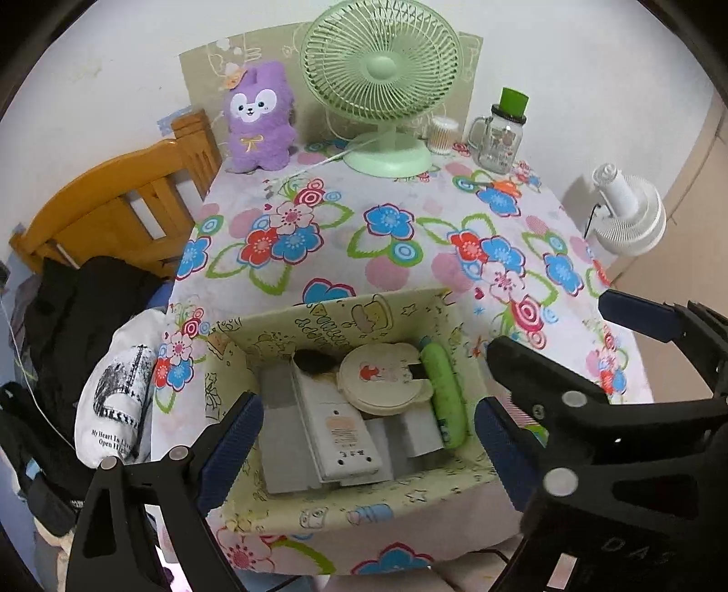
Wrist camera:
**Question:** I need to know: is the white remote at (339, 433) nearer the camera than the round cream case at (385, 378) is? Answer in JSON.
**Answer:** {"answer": true}

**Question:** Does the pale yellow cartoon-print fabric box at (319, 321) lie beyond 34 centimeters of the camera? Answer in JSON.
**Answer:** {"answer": false}

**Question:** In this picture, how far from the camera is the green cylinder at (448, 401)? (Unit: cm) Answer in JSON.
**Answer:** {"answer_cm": 19.9}

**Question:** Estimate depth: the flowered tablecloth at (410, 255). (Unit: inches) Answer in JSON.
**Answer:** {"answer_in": 14.1}

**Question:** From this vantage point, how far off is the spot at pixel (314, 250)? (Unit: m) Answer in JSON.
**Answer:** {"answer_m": 0.361}

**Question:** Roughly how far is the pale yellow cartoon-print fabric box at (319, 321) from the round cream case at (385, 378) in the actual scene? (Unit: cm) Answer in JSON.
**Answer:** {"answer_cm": 7.3}

